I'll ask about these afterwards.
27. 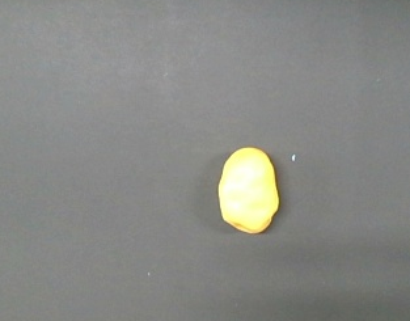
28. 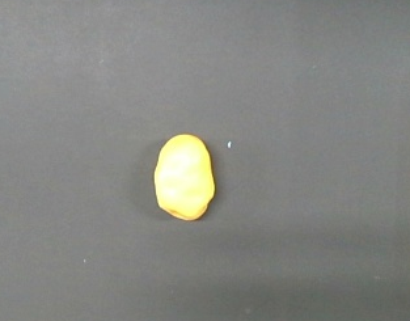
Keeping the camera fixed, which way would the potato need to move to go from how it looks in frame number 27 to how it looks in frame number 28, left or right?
left
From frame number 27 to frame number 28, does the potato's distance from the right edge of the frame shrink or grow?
grow
